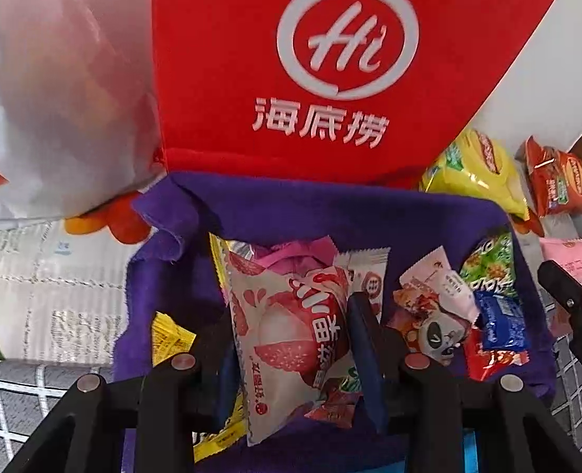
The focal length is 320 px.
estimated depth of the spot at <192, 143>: 221 mm
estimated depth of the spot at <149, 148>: 246 mm
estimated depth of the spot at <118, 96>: 193 mm
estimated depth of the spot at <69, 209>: 214 mm
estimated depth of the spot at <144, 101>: 229 mm
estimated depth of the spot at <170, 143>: 218 mm
